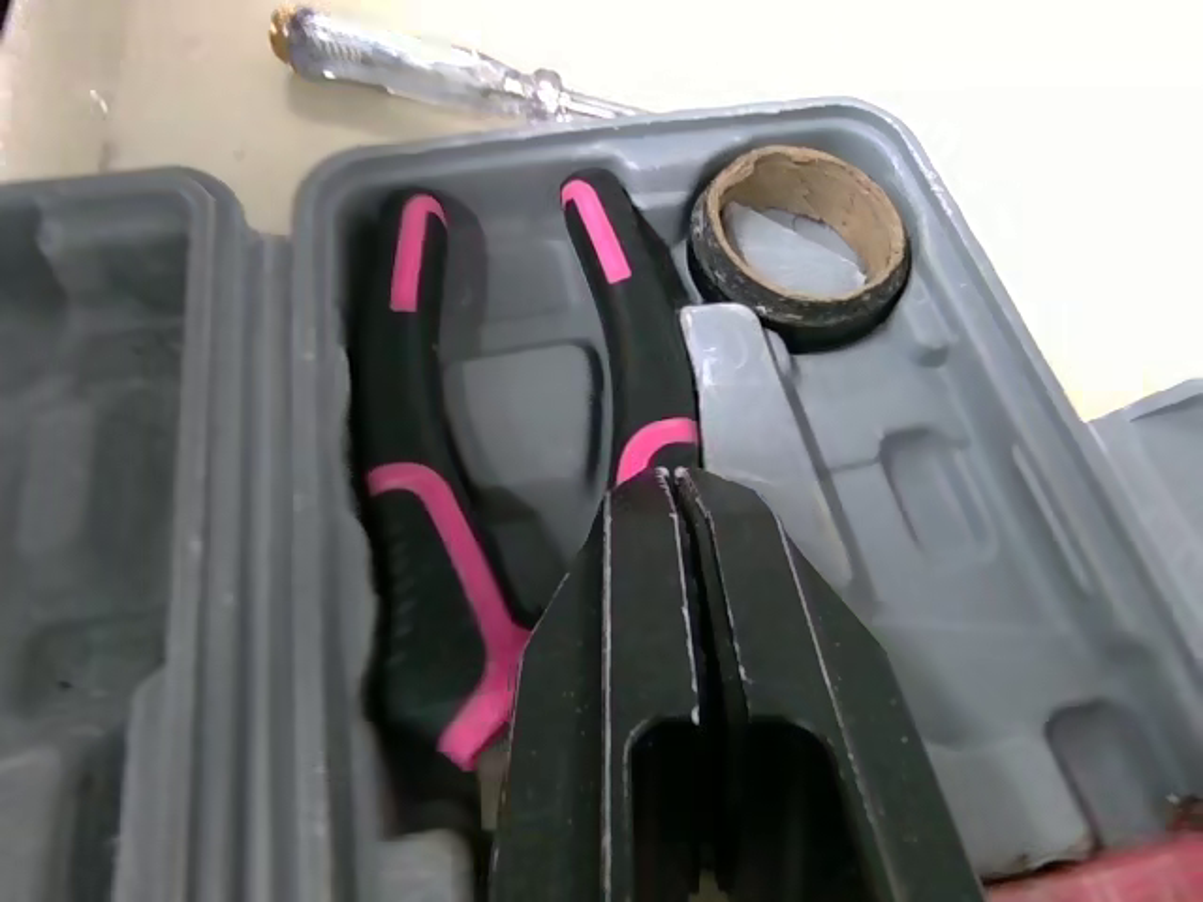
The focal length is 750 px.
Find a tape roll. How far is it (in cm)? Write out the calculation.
Location: (809, 183)
Endpoints: (707, 188), (895, 299)
Apparent size = sqrt((895 - 707)^2 + (299 - 188)^2) = 218 px
Actual size ≈ 3.9 cm
Depth = focal length * actual size / apparent size = 750 * 3.9 / 218 = 13.4 cm
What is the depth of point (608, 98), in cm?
15.9
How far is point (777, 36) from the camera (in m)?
0.171
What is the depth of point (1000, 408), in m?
0.120
